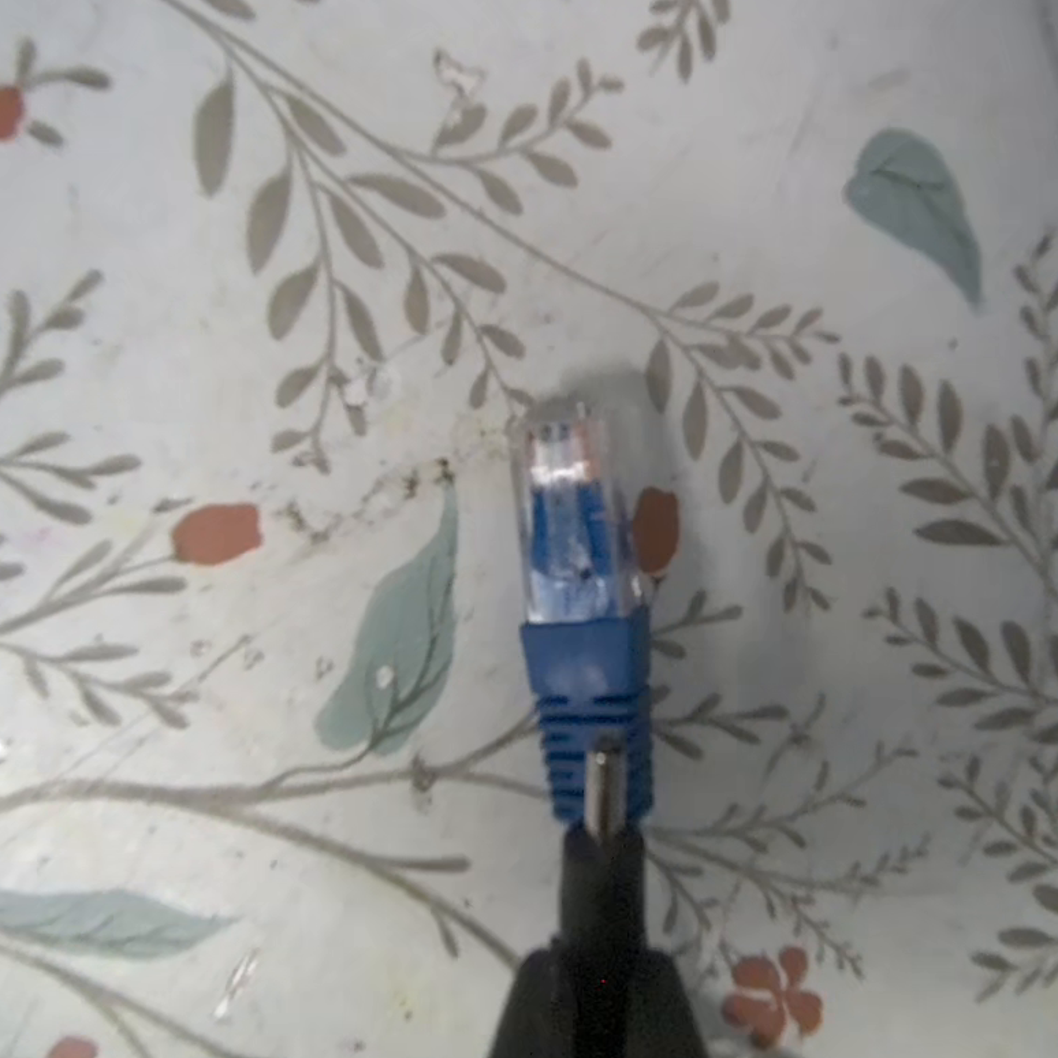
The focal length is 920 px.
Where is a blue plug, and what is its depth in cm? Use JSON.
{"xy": [581, 570], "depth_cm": 10.1}
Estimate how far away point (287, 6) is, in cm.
9.6
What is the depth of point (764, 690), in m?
0.12
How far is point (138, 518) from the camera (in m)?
0.10
